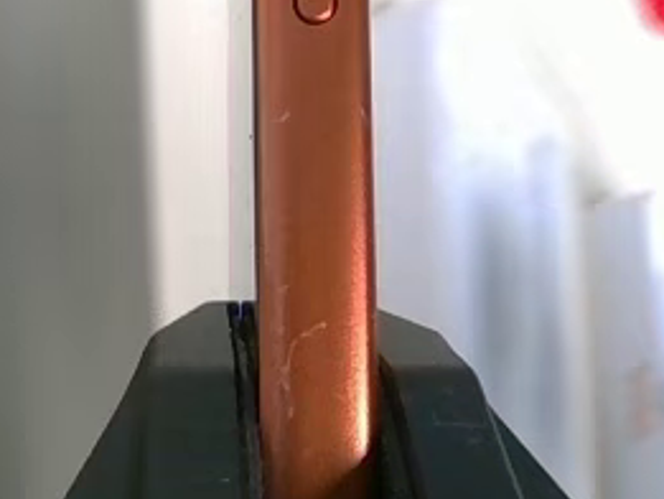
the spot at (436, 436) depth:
0.072 m
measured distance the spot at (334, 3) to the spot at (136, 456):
0.037 m
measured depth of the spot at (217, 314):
0.090 m
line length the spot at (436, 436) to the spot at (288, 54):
0.030 m
